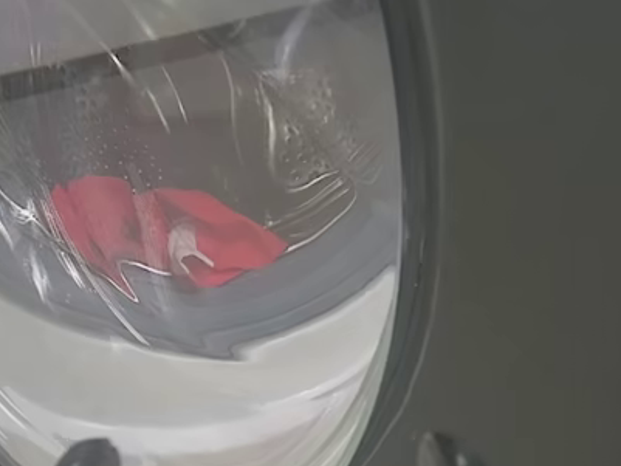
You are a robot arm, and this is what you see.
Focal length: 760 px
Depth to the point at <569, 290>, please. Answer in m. Estimated at 0.139 m.
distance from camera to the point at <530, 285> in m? 0.143 m.
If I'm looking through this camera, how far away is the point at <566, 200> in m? It's about 0.134 m away.
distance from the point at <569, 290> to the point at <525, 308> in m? Looks like 0.009 m.
